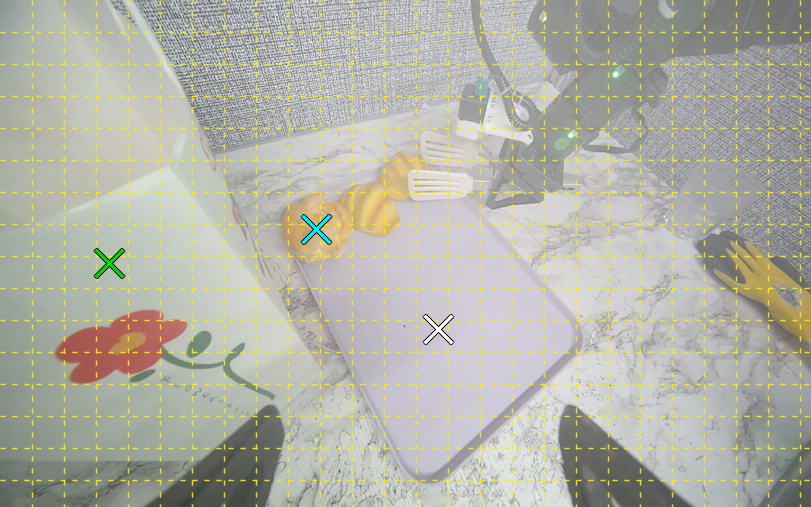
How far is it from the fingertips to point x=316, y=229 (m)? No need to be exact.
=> 0.29
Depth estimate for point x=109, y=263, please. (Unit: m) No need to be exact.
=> 0.09
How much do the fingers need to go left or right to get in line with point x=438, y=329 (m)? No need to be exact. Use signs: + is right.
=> 0.03
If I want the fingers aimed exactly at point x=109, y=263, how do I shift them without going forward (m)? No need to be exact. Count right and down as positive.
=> (-0.10, -0.04)
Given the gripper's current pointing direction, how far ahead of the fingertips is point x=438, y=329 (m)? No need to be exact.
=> 0.21
